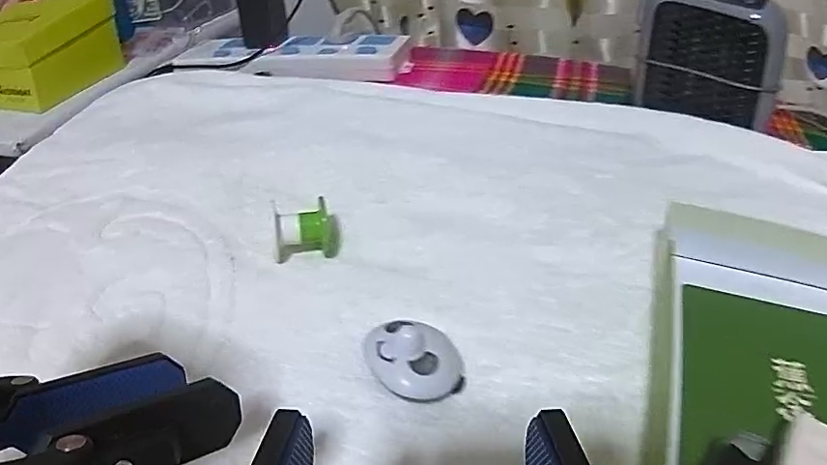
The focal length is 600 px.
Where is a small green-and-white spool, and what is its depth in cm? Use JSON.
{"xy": [307, 228], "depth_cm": 31.8}
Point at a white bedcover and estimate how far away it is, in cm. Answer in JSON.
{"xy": [515, 170], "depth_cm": 37.9}
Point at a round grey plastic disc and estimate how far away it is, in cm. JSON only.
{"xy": [413, 363], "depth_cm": 24.1}
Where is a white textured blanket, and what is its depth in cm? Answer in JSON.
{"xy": [467, 170], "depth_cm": 38.1}
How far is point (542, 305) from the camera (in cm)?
28.6
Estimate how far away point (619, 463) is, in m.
0.215
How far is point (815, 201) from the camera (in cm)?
34.1
